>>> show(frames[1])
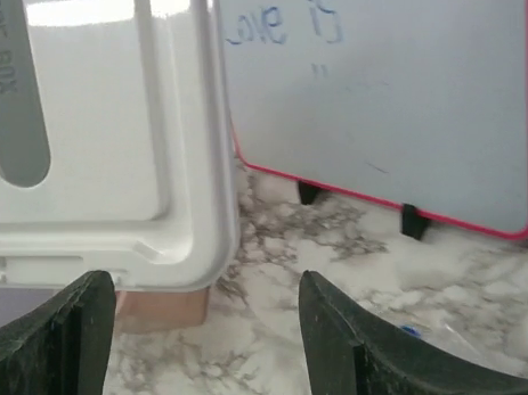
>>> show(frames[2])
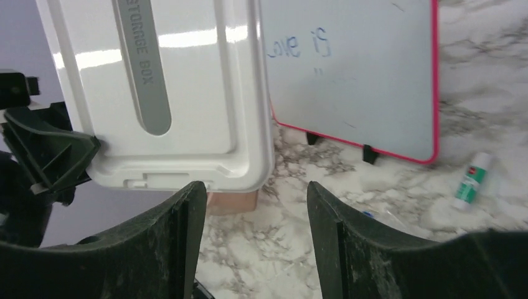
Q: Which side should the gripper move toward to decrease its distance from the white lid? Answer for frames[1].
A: left
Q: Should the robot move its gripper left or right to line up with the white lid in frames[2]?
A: left
